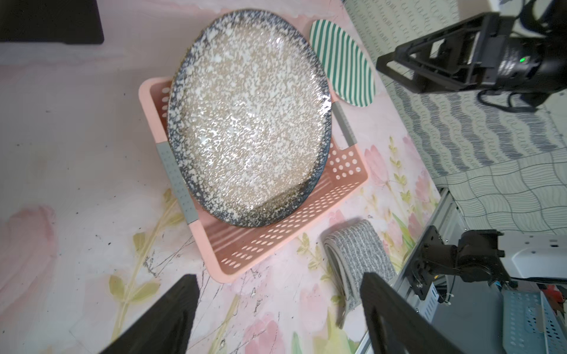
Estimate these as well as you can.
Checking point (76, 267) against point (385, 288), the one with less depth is point (385, 288).
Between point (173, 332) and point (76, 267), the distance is 211 mm.
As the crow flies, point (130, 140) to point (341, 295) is 397 mm.
